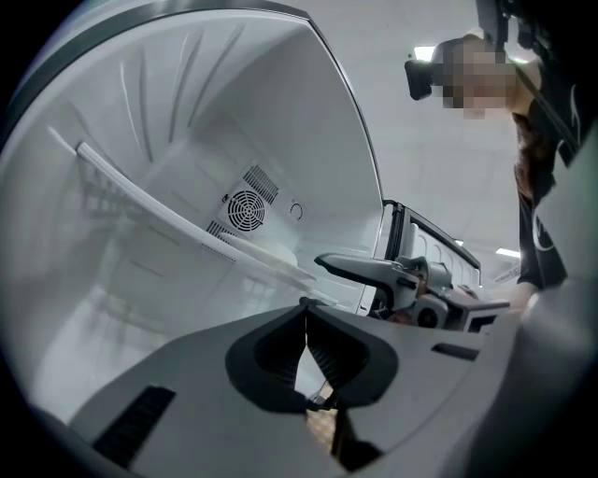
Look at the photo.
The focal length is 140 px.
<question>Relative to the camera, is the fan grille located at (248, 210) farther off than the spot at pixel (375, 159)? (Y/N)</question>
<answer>Y</answer>
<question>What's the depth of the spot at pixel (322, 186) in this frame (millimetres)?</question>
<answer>~313 millimetres</answer>
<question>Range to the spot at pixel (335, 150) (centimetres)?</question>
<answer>~22.2 centimetres</answer>
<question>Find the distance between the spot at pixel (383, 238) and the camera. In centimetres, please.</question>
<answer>~29.0 centimetres</answer>
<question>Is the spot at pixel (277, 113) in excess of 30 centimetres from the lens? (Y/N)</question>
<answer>N</answer>
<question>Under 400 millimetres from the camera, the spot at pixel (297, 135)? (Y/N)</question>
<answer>Y</answer>
